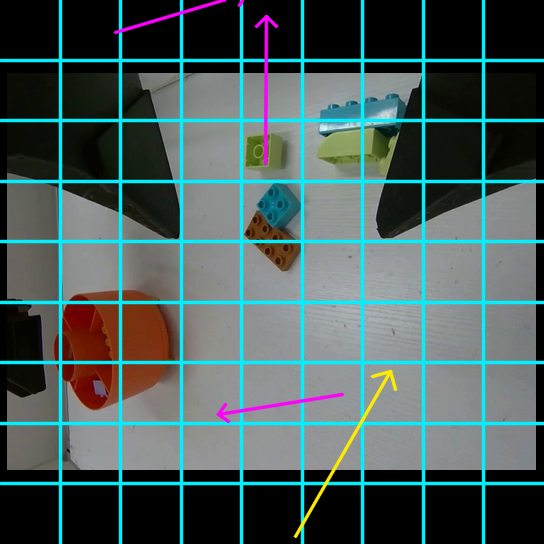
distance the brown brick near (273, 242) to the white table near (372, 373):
15.2 cm
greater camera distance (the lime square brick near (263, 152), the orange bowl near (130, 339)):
the orange bowl
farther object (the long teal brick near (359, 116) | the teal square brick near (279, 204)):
the teal square brick
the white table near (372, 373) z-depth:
29.0 cm
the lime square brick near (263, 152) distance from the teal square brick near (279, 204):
5.5 cm
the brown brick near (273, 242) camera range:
33.4 cm
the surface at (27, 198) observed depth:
69.3 cm
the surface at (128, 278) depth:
51.9 cm
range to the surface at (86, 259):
60.6 cm
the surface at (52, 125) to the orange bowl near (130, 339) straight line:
37.4 cm
